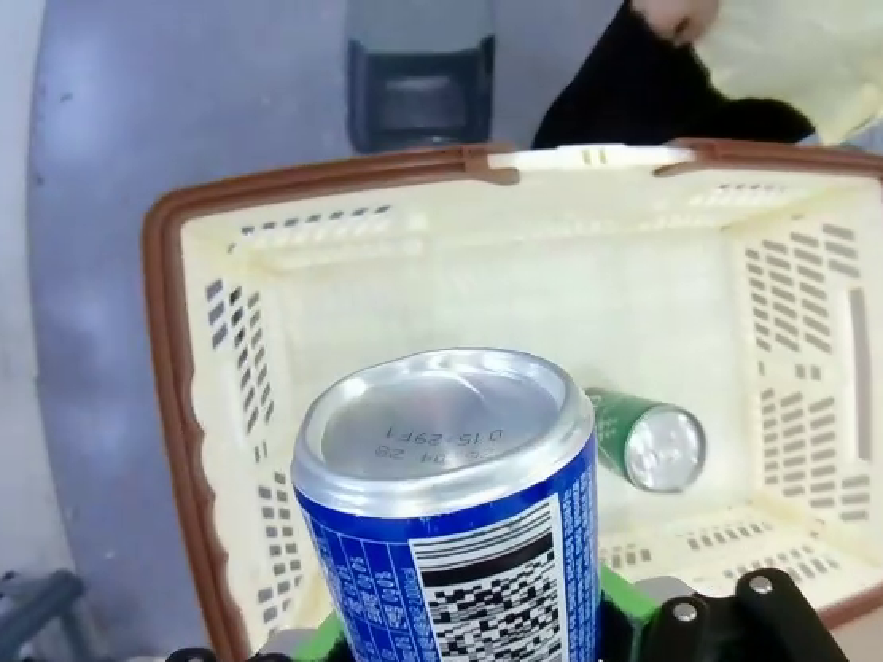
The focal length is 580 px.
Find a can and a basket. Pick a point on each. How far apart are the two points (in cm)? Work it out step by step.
Can: at (444, 462), depth ≈ 8.6 cm
Basket: at (735, 282), depth ≈ 42.2 cm
Difference in the image plane ≈ 26.4 cm
Depth difference = 42.2 − 8.6 = 33.6 cm
Distance = √(difference in the image plane² + depth difference²) = √(26.4² + 33.6²) = 42.7 cm
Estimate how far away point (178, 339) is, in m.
0.221
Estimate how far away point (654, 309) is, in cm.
42.6
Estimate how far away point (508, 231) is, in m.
0.376
